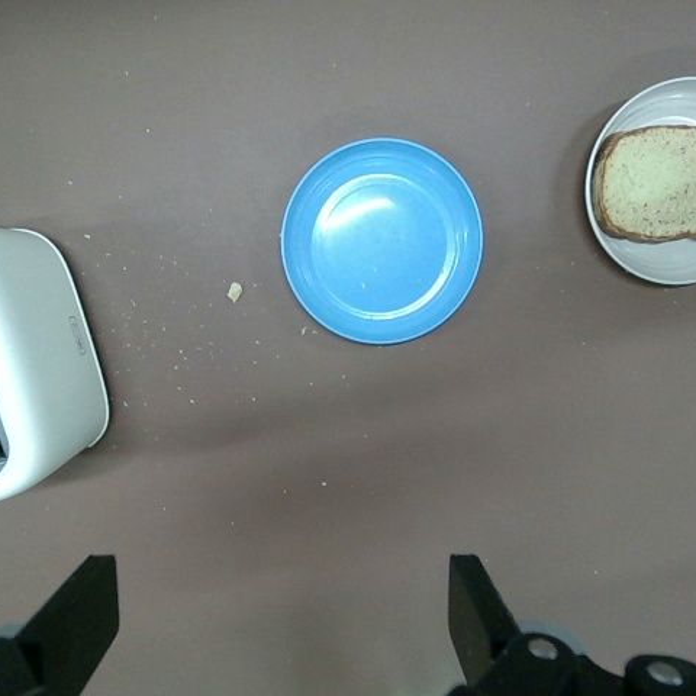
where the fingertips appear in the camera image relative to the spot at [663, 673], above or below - above
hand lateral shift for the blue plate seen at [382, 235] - 7.1 centimeters right
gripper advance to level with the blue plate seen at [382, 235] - 41.4 centimeters
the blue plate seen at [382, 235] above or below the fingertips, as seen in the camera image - above
